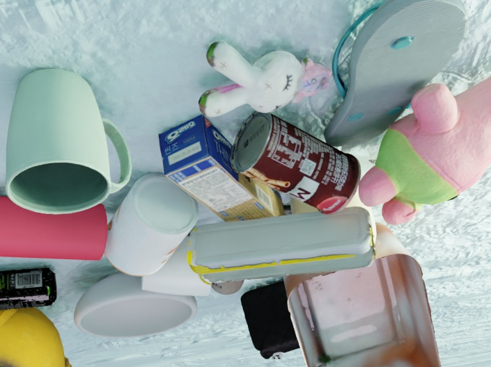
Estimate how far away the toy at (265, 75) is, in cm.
58.2
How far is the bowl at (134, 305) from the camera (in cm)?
94.7
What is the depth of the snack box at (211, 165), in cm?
71.7
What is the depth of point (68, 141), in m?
0.516
